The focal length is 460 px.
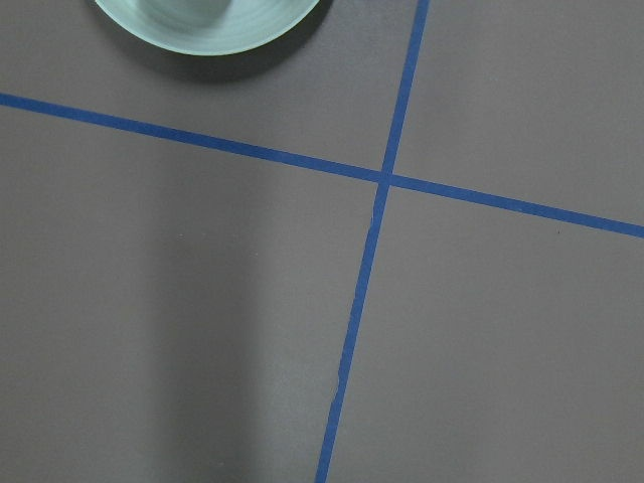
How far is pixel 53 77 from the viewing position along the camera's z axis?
0.399m

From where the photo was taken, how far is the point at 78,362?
1.363ft

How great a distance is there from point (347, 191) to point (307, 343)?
14.2 cm

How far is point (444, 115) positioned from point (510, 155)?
70mm

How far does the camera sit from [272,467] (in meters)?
0.427

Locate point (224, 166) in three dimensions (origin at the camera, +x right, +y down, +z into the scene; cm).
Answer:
(-8.5, -6.4, 40.8)

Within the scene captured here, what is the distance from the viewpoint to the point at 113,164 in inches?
15.94

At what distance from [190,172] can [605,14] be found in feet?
1.287

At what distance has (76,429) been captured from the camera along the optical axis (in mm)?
419

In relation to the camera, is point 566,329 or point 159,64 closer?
point 159,64

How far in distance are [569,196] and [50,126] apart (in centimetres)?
46.2

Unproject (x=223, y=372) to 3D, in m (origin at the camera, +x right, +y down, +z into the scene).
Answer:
(-0.089, 0.120, 0.420)

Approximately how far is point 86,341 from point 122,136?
0.608 ft

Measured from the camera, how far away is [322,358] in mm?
422

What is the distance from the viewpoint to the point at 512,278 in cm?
42.2

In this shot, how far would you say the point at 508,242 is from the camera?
0.420m

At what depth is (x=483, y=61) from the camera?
0.408 meters

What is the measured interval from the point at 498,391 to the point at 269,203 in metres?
0.272

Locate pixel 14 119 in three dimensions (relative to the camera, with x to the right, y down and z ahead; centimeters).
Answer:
(-26.6, -10.4, 40.0)

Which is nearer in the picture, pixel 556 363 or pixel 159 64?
pixel 159 64

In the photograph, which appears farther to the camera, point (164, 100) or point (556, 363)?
point (556, 363)
